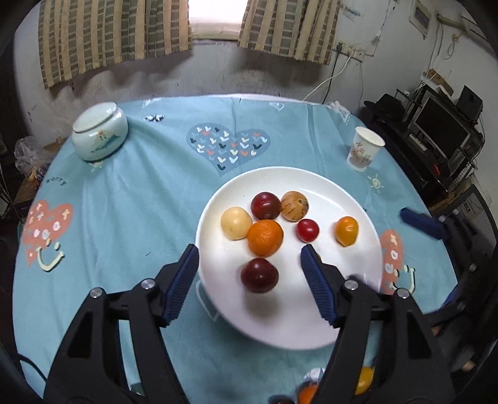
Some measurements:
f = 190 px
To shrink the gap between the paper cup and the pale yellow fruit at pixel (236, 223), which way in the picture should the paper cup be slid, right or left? left
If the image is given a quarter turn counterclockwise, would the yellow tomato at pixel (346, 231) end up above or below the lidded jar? above
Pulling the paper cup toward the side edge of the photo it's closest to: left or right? right
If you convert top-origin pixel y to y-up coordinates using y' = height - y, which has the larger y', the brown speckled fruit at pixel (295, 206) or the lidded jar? the lidded jar
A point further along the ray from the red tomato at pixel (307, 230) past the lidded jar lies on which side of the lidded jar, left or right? left
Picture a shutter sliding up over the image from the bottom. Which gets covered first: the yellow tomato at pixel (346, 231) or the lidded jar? the yellow tomato
